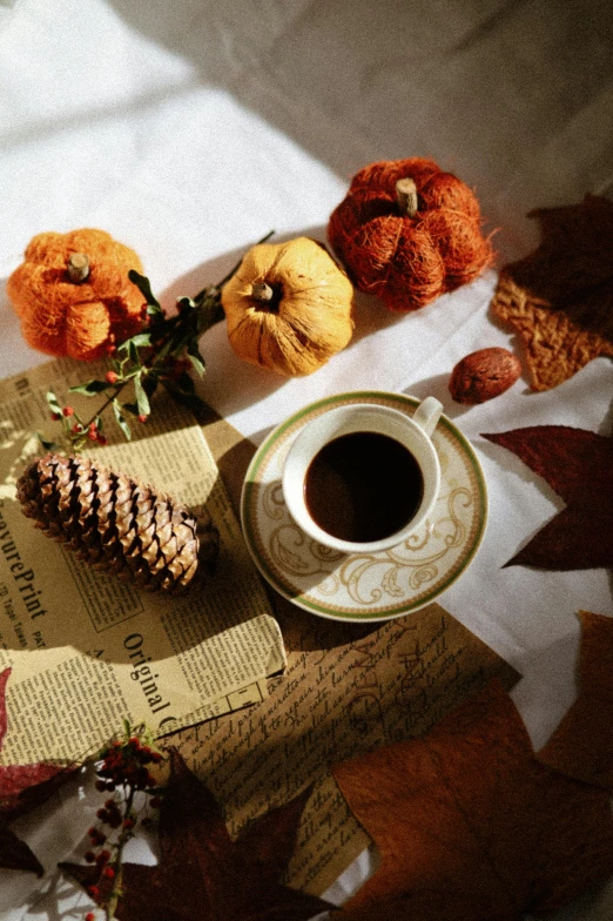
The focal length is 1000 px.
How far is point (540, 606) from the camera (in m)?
0.577
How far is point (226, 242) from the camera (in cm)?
61.5
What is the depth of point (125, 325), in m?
0.581
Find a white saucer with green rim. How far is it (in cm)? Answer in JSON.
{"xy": [365, 571], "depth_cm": 56.6}
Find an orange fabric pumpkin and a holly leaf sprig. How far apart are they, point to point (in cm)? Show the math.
Orange fabric pumpkin: pixel (409, 233), depth ≈ 55.2 cm
Holly leaf sprig: pixel (147, 365), depth ≈ 58.9 cm
Gap across the image ≈ 16.6 cm
Depth gap = 58.9 - 55.2 = 3.7 cm
Total distance = √(gap across the image² + depth gap²) = √(16.6² + 3.7²) = 17.0 cm
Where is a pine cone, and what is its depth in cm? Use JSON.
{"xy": [119, 524], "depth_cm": 53.7}
